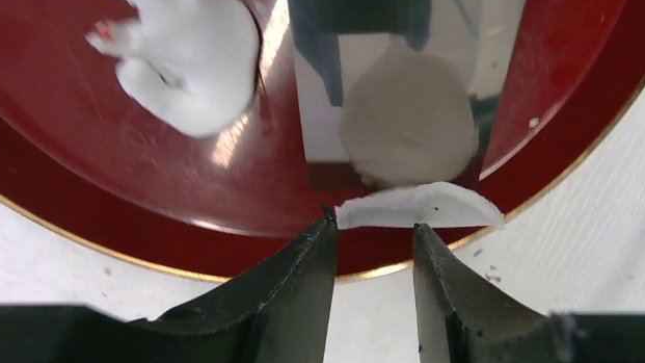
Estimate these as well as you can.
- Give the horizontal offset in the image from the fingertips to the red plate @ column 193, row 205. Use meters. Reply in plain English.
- I need to move sideways to line up with the red plate @ column 193, row 205, and the move is 0.076 meters left.
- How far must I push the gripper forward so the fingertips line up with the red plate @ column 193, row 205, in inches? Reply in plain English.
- Along the tool axis, the red plate @ column 193, row 205 sits beyond the tool tip by 1.1 inches.
